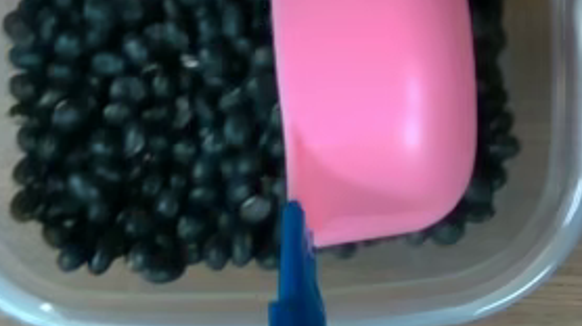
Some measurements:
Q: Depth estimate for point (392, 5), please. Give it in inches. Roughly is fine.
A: about 5 inches
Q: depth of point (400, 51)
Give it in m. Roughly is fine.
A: about 0.12 metres
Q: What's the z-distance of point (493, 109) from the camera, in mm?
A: about 180 millimetres
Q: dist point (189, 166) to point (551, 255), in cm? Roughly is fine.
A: about 9 centimetres
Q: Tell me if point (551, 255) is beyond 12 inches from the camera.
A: no
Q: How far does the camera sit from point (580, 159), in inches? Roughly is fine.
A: about 6 inches
